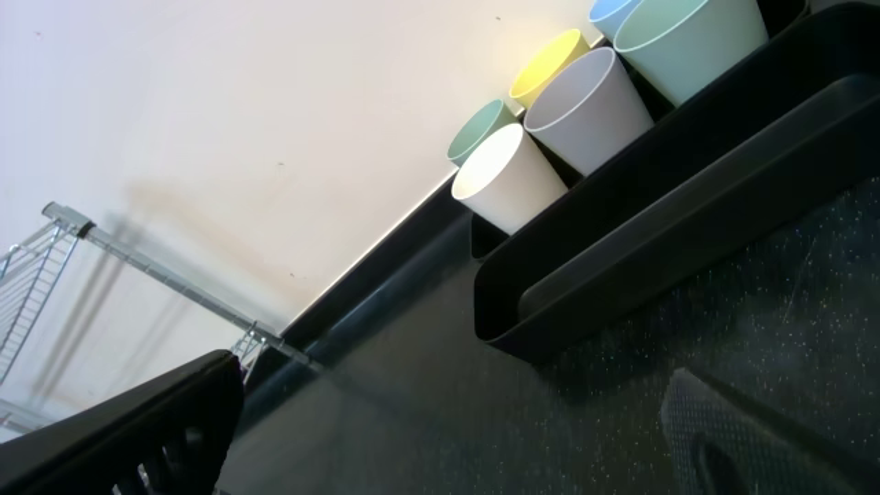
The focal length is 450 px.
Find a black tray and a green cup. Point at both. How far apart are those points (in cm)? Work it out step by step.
Black tray: at (822, 50), depth ≈ 23.9 cm
Green cup: at (492, 117), depth ≈ 43.8 cm
Difference in the image plane ≈ 15.2 cm
Depth difference = 43.8 - 23.9 = 19.9 cm
Total distance = √(difference in the image plane² + depth difference²) = √(15.2² + 19.9²) = 25.0 cm
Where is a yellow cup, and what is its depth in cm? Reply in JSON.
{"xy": [567, 47], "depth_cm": 39.1}
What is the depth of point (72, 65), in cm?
49.1
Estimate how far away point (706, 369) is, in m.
0.210
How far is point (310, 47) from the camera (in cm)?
45.4
